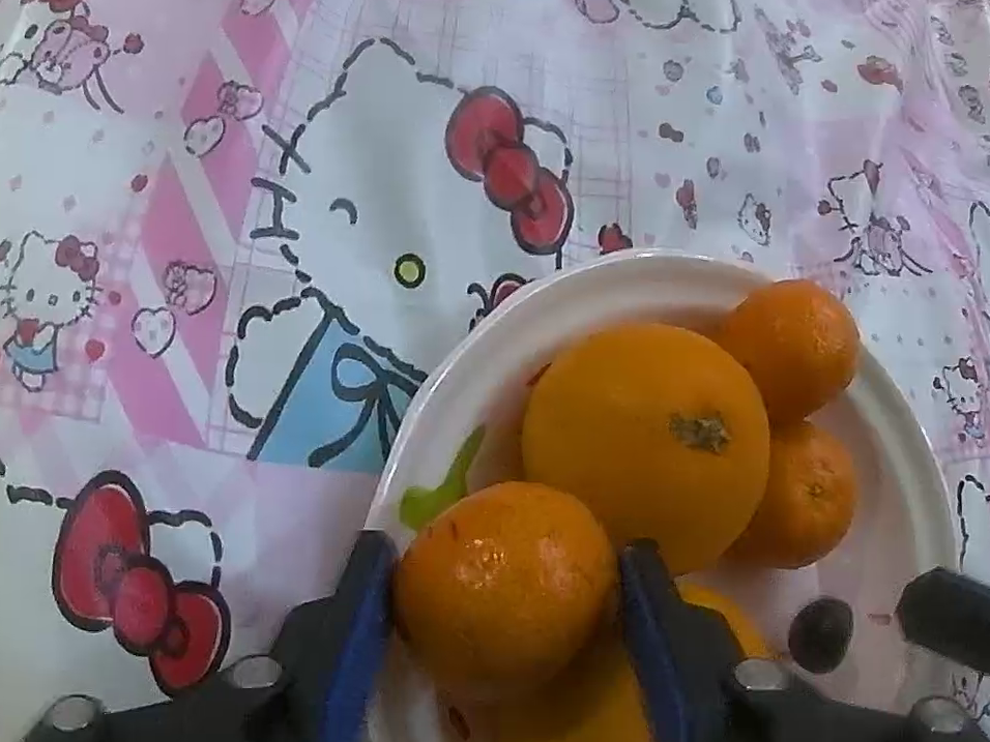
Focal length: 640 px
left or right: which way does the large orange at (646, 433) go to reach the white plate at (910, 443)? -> Right.
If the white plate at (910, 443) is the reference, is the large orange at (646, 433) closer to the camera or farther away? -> Closer.
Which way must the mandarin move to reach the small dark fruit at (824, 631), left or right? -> Right.
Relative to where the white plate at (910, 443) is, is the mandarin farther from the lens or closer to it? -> Closer.
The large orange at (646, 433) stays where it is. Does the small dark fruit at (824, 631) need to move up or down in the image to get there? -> Up.
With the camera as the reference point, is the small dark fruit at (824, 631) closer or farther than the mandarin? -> Farther.
